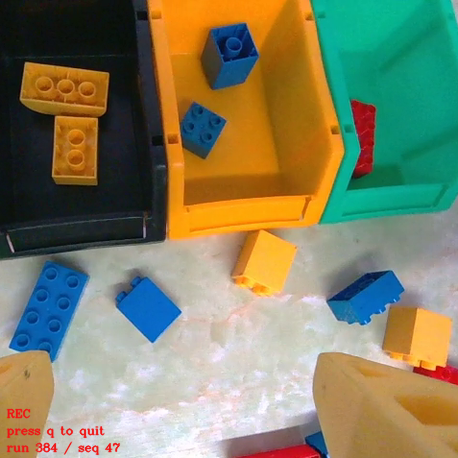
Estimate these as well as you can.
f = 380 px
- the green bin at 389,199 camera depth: 29.7 centimetres
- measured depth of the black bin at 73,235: 25.7 centimetres
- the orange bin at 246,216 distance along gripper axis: 17.9 centimetres
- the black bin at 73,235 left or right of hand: left
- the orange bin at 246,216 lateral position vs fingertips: right 4.5 centimetres
